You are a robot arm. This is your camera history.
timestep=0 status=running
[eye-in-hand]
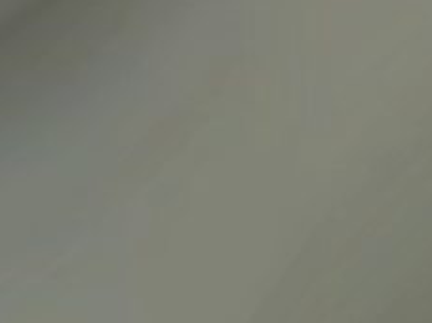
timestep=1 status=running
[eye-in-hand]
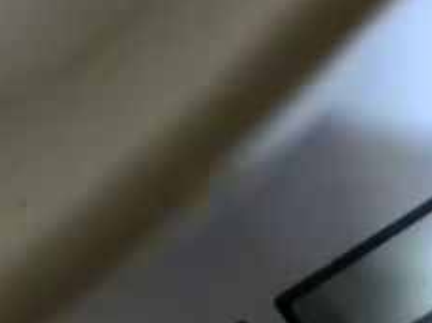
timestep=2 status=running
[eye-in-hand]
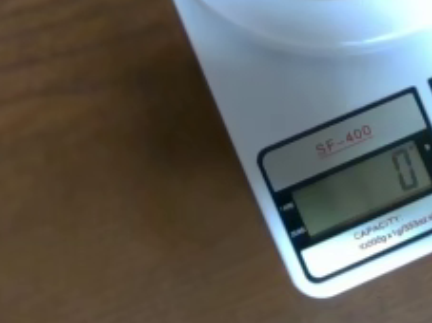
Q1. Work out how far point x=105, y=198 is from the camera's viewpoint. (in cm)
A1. That's 26.7 centimeters.

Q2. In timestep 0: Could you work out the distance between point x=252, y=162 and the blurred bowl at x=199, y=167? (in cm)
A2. Straight line: 1.0 centimeters.

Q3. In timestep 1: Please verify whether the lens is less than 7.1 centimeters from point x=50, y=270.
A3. No

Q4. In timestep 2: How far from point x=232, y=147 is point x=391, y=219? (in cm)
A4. It comes to 6.7 centimeters.

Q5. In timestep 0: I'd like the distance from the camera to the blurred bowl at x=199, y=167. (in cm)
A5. Depth: 12.0 centimeters.

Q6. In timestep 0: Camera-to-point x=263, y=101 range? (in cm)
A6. It's 11.7 centimeters away.

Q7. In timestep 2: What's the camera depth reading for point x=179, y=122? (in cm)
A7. Close to 26.8 centimeters.

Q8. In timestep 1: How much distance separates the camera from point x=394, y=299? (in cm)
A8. About 9.4 centimeters from the camera.

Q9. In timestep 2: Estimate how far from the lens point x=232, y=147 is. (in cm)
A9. 24.5 centimeters.

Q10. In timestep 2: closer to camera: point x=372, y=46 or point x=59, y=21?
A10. The nearer one is point x=372, y=46.

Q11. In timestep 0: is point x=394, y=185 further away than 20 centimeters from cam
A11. No

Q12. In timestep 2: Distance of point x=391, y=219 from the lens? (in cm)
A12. Maybe 22.8 centimeters.

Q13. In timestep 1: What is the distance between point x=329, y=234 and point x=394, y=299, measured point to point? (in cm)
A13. About 1.5 centimeters apart.

